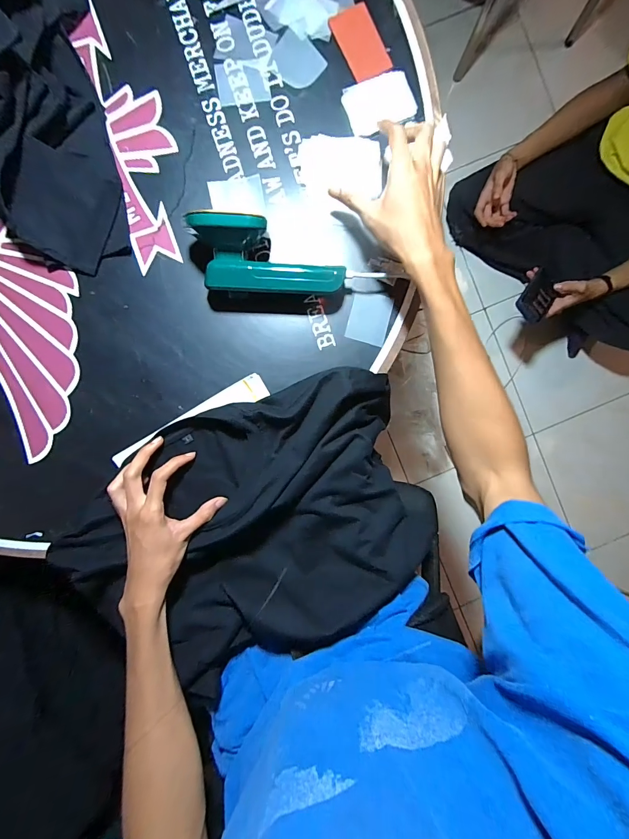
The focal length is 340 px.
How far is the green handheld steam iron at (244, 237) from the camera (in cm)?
40.3
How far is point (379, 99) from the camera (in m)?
0.43
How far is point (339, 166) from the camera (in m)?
0.42
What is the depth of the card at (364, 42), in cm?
42.9
